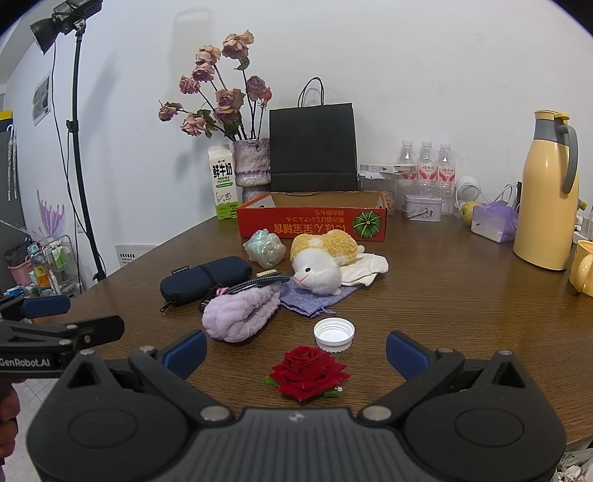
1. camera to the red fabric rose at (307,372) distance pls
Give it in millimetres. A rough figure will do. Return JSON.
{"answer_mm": 202}
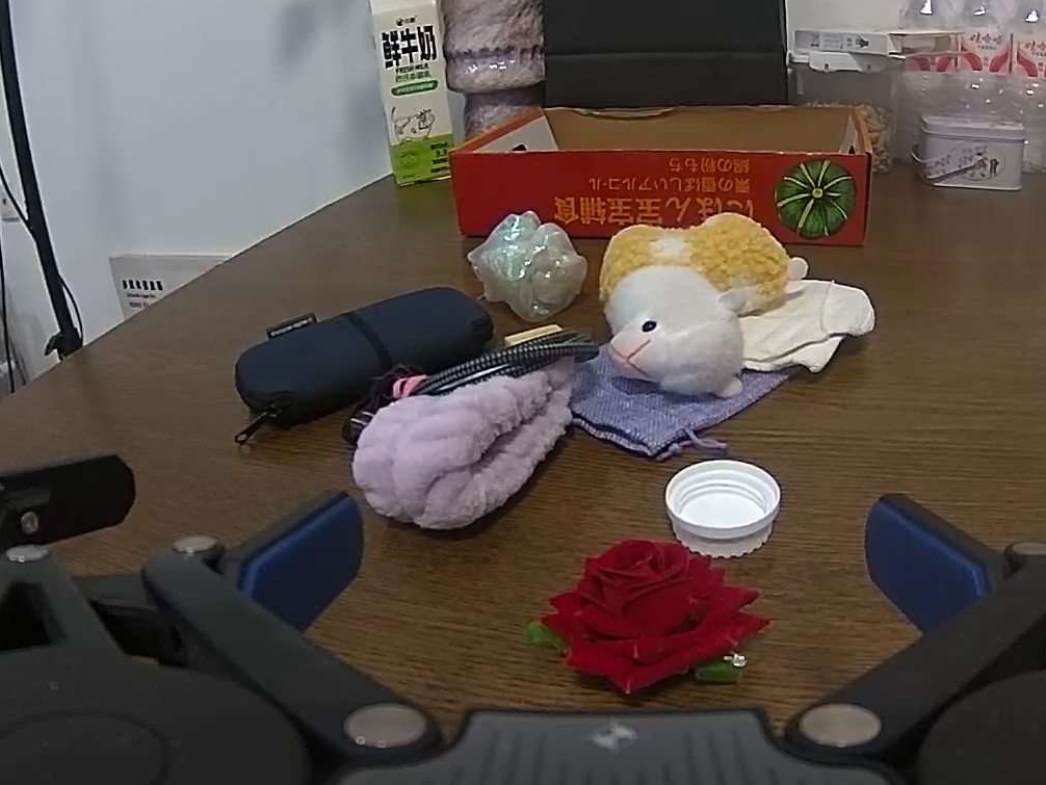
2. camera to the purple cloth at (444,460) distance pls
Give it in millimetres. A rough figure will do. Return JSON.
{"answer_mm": 264}
